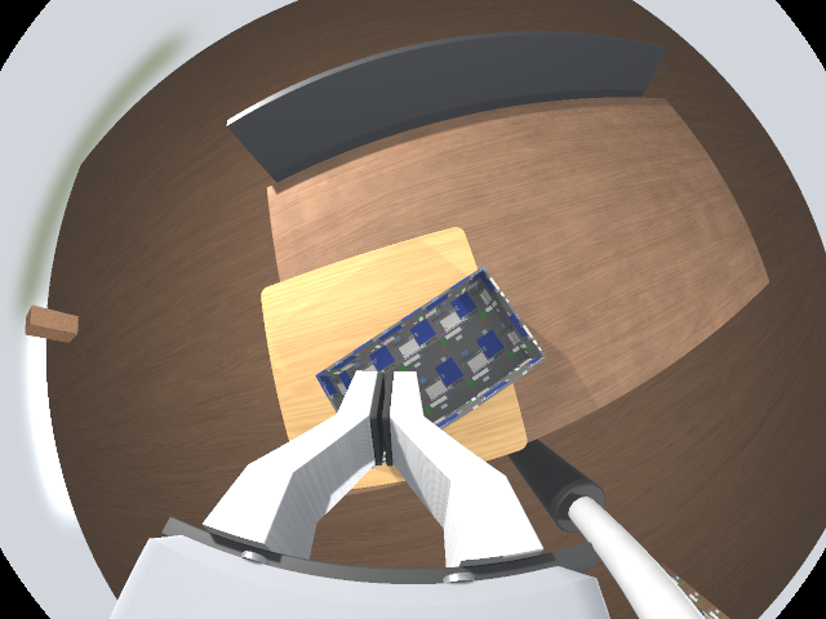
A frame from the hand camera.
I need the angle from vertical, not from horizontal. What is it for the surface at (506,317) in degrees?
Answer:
Approx. 1°.
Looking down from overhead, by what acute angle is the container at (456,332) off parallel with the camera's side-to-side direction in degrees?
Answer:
Approx. 33°.
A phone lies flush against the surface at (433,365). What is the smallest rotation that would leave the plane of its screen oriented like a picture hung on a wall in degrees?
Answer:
Approx. 90°.
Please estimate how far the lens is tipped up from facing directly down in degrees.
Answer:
Approx. 12°.
